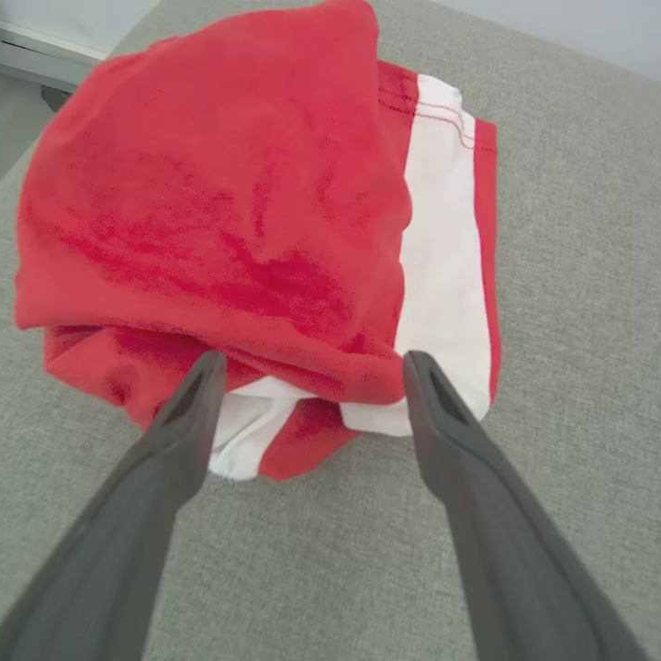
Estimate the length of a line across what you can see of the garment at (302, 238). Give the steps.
Actual size ~ 17.3 cm
Endpoints: (18, 243), (493, 236)
Size in the image = sqrt((493 - 18)**2 + (243 - 236)**2) = 475 px
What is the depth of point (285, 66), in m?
0.150
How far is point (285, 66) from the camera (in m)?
0.150
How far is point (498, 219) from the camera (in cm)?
19.8
